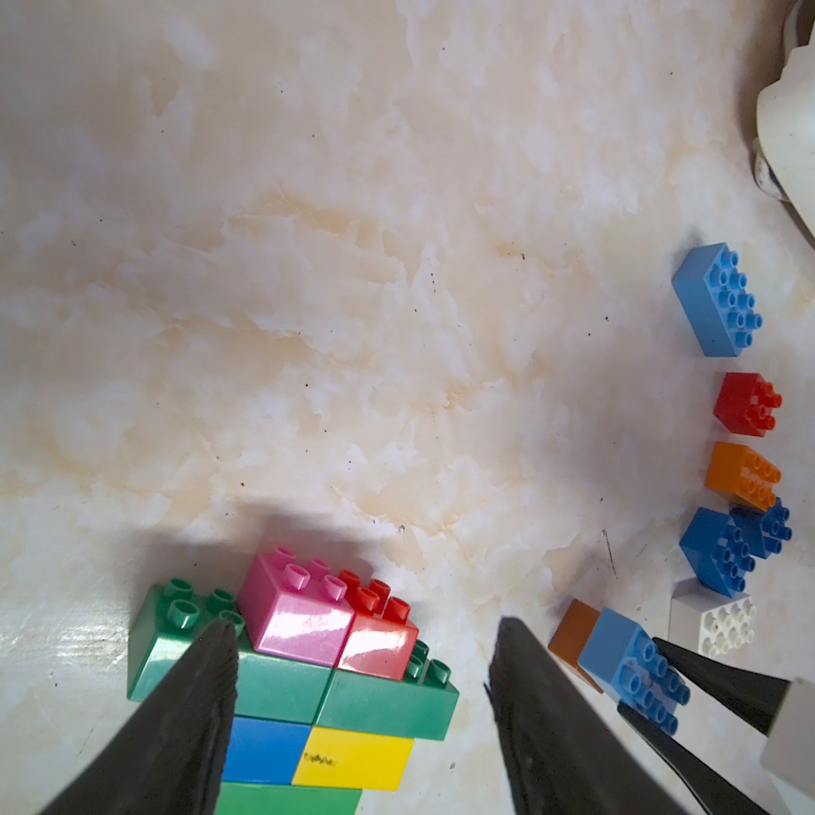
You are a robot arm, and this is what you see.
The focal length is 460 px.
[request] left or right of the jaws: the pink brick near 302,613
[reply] left
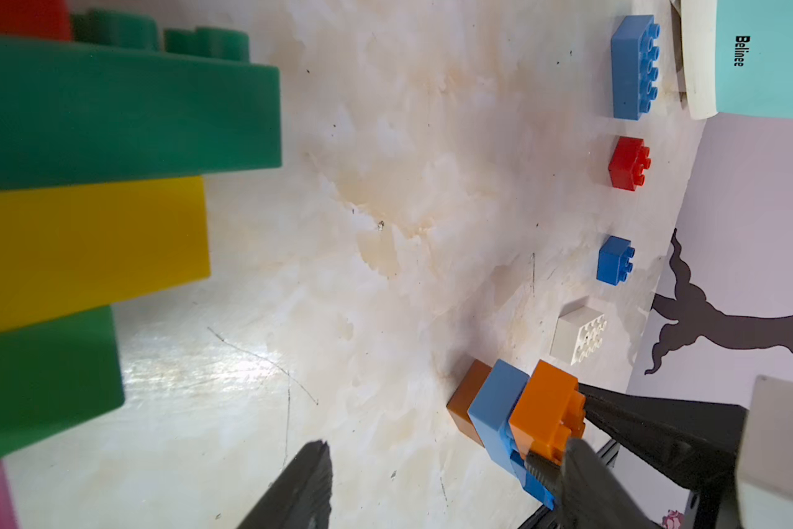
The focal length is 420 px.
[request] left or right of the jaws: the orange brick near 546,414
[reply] right
